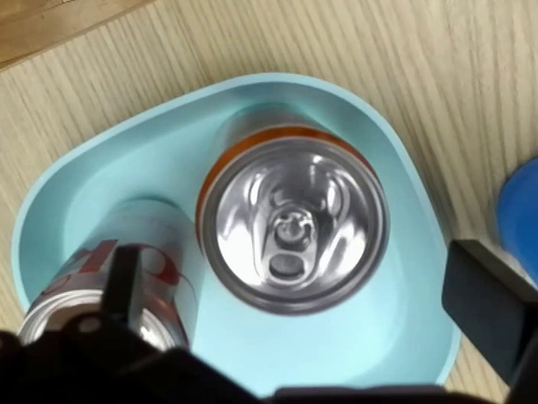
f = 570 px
Suppose another picture is butted against this photo's right edge. Is the teal plate at x=379, y=340 nearer that shared border than the opposite edge?
A. no
B. yes
B
After flipping this image so left swaps with right, is the teal plate at x=379, y=340 on the left or right?
A. right
B. left
B
